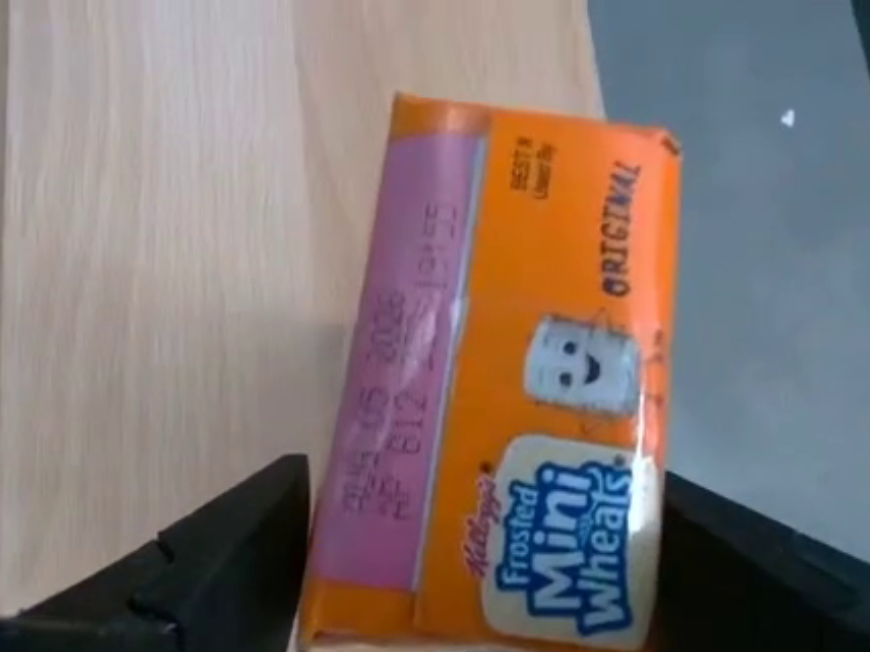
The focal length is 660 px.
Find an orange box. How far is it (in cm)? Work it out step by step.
Location: (511, 407)
Edges: (346, 371), (664, 413)
Size in the image = √((664 - 346)² + (413 - 371)²) = 321 px
Real size ≈ 4.0 cm
Distance = focal length × real size / size in the image = 660 × 4.0 / 321 = 8.2 cm
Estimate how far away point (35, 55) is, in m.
0.204
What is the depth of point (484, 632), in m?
0.077
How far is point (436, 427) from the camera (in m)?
0.082
